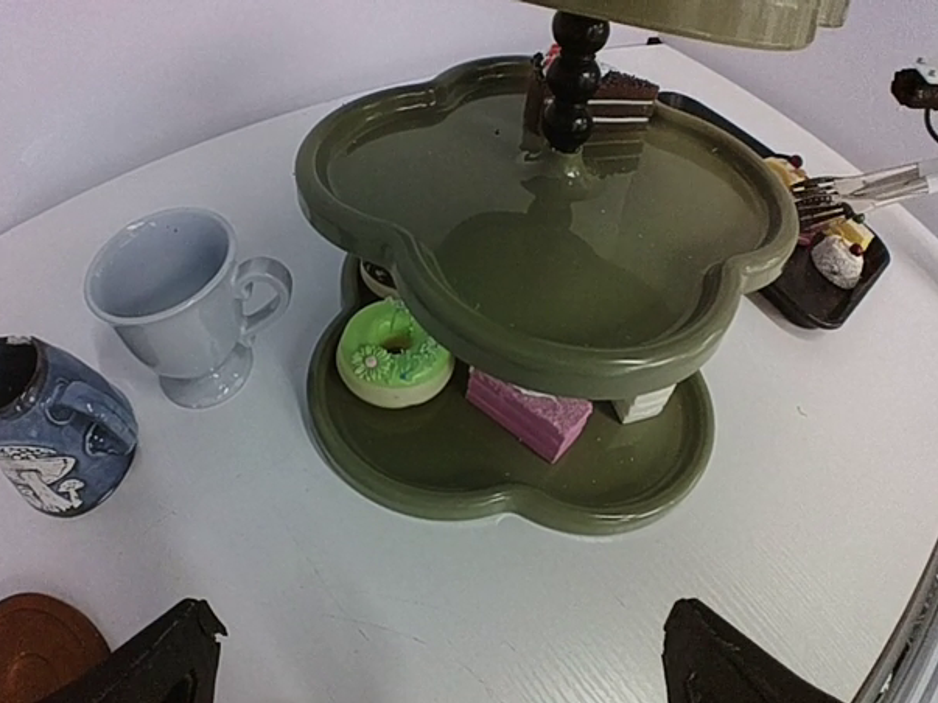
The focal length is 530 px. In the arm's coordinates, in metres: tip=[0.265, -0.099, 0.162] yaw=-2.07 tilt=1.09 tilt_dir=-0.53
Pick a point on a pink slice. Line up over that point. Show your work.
Pink slice: pixel (529, 411)
Where the gripper would land: (422, 680)
Gap right in the picture ≈ 0.053 m
Gap up in the picture ≈ 0.133 m
Picture right, in the arm's axes = (cos(yaw), sin(yaw)) = (cos(-2.07), sin(-2.07)) = (-0.479, -0.878)
Picture up, in the arm's axes = (-sin(yaw), cos(yaw)) = (0.878, -0.479)
Move = gap right * picture right + gap up * picture up = 0.053 * (-0.479, -0.878) + 0.133 * (0.878, -0.479) = (0.091, -0.110) m
Goal = tip + move = (0.265, -0.099) + (0.091, -0.110) = (0.356, -0.209) m
Length of the move = sqrt(0.091^2 + (-0.110)^2) = 0.143 m
Already lined up (within 0.02 m)? 0.143 >= 0.02, so no
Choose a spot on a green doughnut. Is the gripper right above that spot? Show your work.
Green doughnut: pixel (385, 350)
Where the gripper would land: (422, 680)
Gap right in the picture ≈ -0.026 m
Gap up in the picture ≈ 0.166 m
Picture right, in the arm's axes = (cos(yaw), sin(yaw)) = (cos(-2.07), sin(-2.07)) = (-0.479, -0.878)
Picture up, in the arm's axes = (-sin(yaw), cos(yaw)) = (0.878, -0.479)
Move = gap right * picture right + gap up * picture up = -0.026 * (-0.479, -0.878) + 0.166 * (0.878, -0.479) = (0.158, -0.057) m
Goal = tip + move = (0.265, -0.099) + (0.158, -0.057) = (0.423, -0.156) m
Length of the move = sqrt(0.158^2 + (-0.057)^2) = 0.168 m
Lined up (within 0.02 m)? 0.168 >= 0.02, so no
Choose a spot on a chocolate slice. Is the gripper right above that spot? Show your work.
Chocolate slice: pixel (618, 104)
Where the gripper would land: (422, 680)
Gap right in the picture ≈ 0.093 m
Gap up in the picture ≈ 0.249 m
Picture right, in the arm's axes = (cos(yaw), sin(yaw)) = (cos(-2.07), sin(-2.07)) = (-0.479, -0.878)
Picture up, in the arm's axes = (-sin(yaw), cos(yaw)) = (0.878, -0.479)
Move = gap right * picture right + gap up * picture up = 0.093 * (-0.479, -0.878) + 0.249 * (0.878, -0.479) = (0.174, -0.201) m
Goal = tip + move = (0.265, -0.099) + (0.174, -0.201) = (0.439, -0.300) m
Length of the move = sqrt(0.174^2 + (-0.201)^2) = 0.266 m
Lined up (within 0.02 m)? 0.266 >= 0.02, so no
